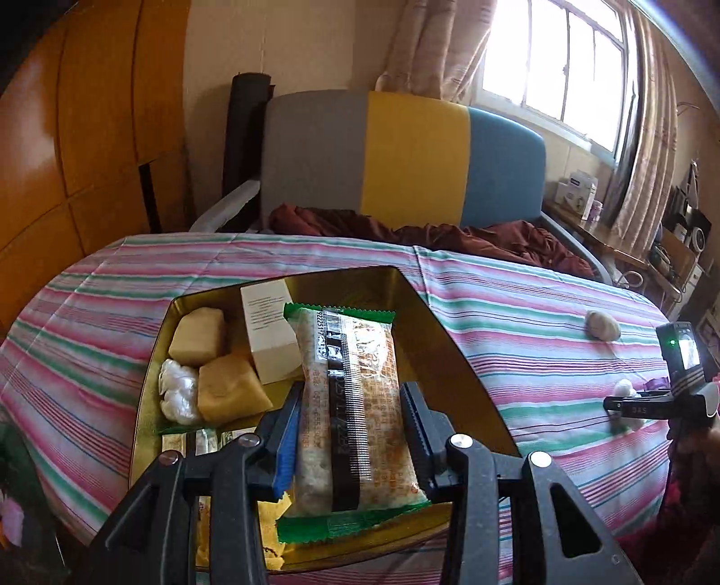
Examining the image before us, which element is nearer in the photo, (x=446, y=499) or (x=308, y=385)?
(x=446, y=499)

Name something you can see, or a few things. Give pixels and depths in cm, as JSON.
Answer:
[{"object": "white carton", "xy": [270, 333], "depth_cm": 23.7}, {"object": "striped headboard", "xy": [405, 149], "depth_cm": 82.5}, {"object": "green-edged cracker packet", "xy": [356, 414], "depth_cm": 10.2}, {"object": "gold tin box", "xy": [459, 360], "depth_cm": 22.5}]

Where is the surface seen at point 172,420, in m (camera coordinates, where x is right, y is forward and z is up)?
(-0.160, 0.191, -0.094)

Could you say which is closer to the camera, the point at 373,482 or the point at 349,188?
the point at 373,482

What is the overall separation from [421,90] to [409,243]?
807mm

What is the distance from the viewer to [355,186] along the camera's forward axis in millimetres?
895

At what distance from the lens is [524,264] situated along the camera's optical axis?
0.51 meters

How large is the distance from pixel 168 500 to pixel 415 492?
8.3 cm

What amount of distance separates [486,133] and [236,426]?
3.696 feet

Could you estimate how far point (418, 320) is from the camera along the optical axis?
0.29m

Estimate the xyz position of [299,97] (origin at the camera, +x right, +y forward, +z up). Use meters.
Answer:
(-0.199, 0.761, 0.780)

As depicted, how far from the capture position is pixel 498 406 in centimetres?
24.6

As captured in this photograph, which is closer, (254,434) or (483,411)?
(254,434)

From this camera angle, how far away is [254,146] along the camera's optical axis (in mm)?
882

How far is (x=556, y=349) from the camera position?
31.2 cm

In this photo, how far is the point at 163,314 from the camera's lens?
1.049 ft

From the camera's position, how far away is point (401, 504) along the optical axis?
8.3 centimetres
